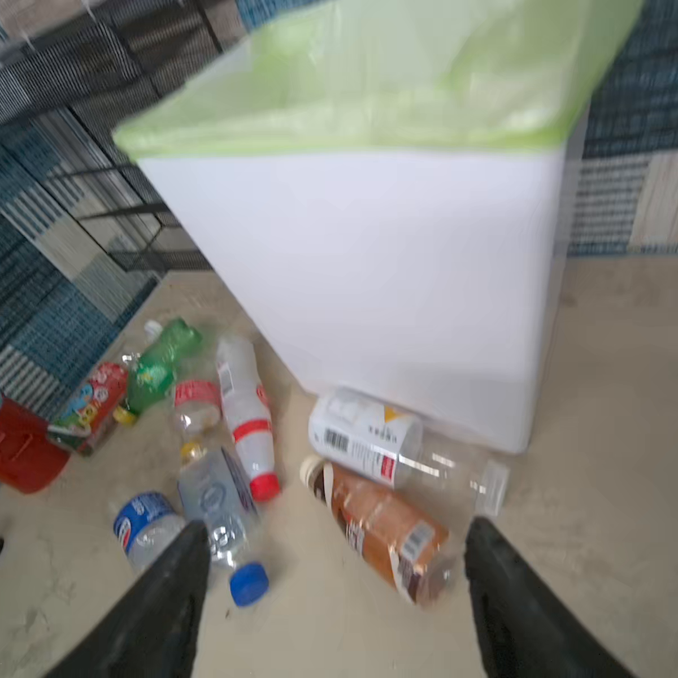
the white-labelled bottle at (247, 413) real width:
0.049 meters
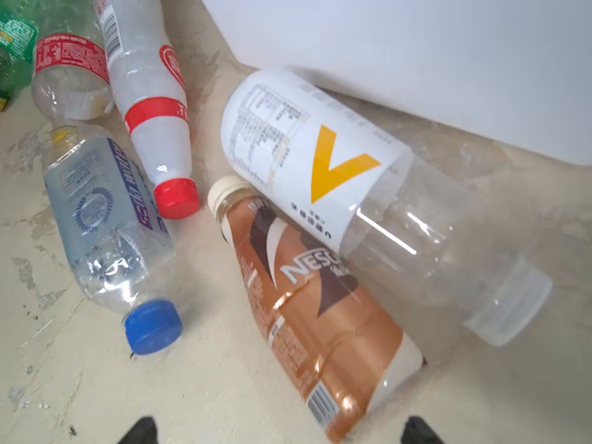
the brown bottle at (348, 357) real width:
0.052 meters
